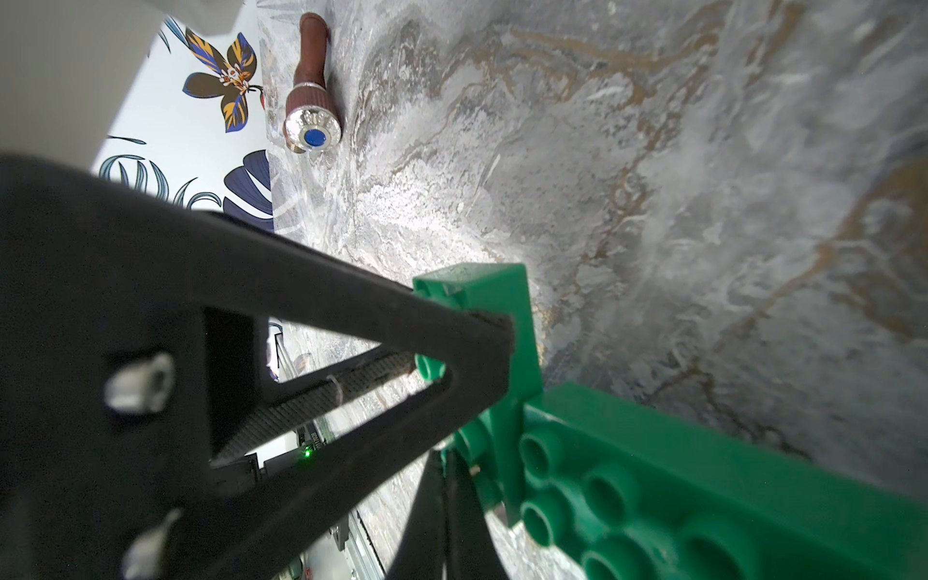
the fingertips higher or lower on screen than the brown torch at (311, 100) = Lower.
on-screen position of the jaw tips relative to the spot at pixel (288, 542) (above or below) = Above.
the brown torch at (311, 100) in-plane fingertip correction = Left by 95 mm and up by 93 mm.
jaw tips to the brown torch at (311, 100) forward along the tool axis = 183 mm.
